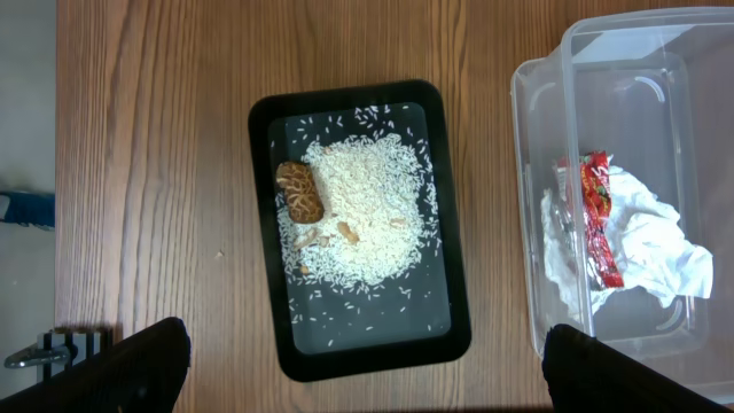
[request] In an unaltered print of this photo, which half, right or left, should you tell a friend to check for the red-and-white wrapper?
[reply] right
[request] Someone facing the camera is told to glance toward the red-and-white wrapper. With 12 o'clock straight ahead, should they glance nearer 3 o'clock or 9 o'clock?
[reply] 9 o'clock
[request] If the image centre were the origin and the x-axis pointed right, would the white napkin at <648, 248>'s x value be negative or positive?
[reply] positive
